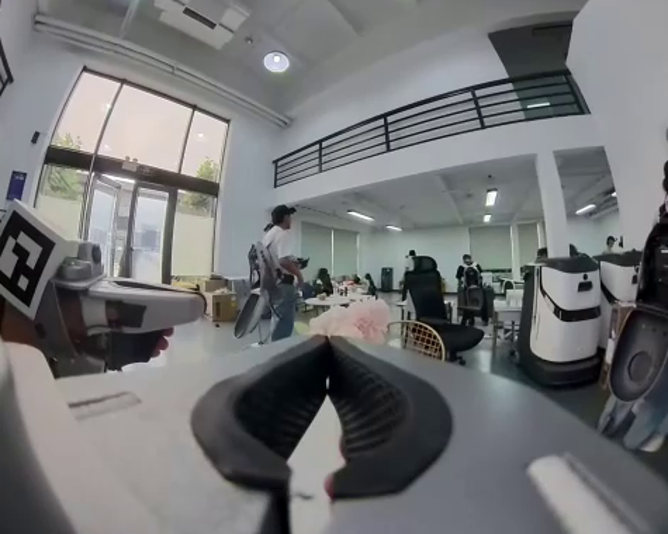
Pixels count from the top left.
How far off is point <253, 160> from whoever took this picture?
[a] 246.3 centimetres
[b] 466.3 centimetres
b
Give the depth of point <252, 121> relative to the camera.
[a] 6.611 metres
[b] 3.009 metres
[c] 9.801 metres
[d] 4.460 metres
d
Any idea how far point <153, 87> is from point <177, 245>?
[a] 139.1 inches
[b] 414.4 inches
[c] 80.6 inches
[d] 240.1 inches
a
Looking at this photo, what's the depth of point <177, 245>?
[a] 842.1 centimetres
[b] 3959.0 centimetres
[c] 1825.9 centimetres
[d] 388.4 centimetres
d
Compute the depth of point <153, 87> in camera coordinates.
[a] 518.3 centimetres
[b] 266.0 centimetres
b
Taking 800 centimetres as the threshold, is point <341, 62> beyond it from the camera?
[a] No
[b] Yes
a
